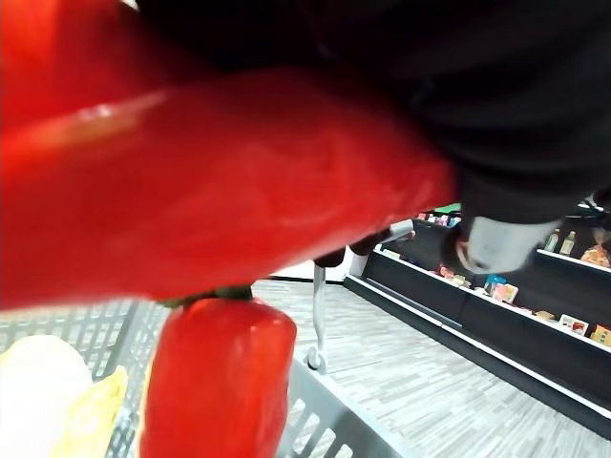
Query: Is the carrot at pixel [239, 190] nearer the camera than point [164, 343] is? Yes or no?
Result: Yes
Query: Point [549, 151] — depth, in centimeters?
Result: I'd say 4.8cm.
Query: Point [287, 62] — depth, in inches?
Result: 2.0in or so.
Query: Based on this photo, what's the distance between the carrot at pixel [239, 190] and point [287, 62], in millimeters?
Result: Straight line: 24mm.
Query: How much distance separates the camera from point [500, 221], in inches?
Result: 3.2in or so.
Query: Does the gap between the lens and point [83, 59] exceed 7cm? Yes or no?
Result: No
